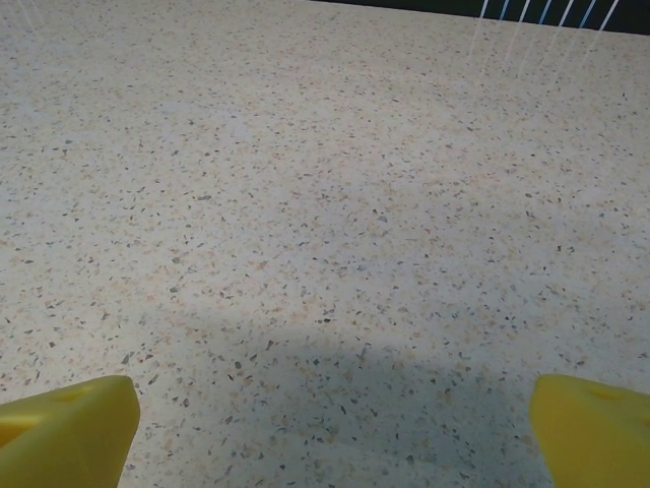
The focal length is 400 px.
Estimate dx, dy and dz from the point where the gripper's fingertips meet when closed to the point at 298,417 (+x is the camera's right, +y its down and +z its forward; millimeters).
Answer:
(-13, 32, 62)

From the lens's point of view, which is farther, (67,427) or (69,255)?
(69,255)

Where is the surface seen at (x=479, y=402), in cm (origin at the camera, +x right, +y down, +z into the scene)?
(6.2, 6.2, 16.0)

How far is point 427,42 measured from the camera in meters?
0.348

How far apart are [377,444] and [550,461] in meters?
0.076

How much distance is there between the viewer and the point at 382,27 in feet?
1.190

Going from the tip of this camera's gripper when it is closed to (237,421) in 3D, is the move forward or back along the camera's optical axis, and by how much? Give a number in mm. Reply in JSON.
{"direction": "forward", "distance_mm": 61}

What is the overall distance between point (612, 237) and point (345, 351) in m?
0.163

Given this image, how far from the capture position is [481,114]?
28.3 centimetres

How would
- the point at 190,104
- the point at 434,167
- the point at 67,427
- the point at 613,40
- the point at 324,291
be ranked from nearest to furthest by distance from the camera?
the point at 67,427 → the point at 324,291 → the point at 434,167 → the point at 190,104 → the point at 613,40

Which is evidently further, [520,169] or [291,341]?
[520,169]

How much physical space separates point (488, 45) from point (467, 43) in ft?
0.058

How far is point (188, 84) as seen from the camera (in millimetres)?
298

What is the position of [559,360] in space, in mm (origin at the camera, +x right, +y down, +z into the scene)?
(101, 49, 172)

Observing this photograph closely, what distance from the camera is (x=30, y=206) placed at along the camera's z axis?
0.220 m

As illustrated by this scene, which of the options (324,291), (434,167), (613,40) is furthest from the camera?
(613,40)

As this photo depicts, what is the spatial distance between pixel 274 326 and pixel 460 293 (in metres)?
0.090

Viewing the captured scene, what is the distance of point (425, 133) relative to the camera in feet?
0.878

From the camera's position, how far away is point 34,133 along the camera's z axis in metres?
0.259

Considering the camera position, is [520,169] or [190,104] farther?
[190,104]

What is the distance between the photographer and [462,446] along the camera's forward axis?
150mm

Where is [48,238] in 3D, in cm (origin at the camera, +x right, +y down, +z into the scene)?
(-14.6, -0.5, 20.7)

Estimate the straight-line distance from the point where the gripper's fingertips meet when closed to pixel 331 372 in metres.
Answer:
0.076

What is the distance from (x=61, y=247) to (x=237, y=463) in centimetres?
14.3

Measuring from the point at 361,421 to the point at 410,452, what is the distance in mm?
21

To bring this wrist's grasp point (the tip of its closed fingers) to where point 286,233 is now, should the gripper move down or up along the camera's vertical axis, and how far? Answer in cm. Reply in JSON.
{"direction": "up", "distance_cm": 4.2}

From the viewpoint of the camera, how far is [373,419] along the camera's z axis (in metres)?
0.156
